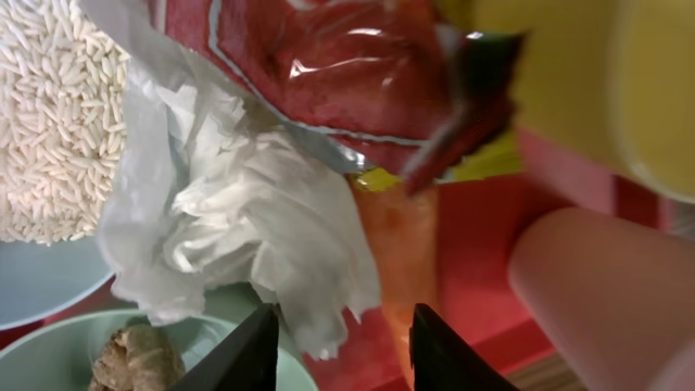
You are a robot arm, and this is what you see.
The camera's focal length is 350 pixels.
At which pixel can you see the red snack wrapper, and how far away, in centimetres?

[348, 65], 6.2 centimeters

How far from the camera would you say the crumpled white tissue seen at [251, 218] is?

10.1 centimeters

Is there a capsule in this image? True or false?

false

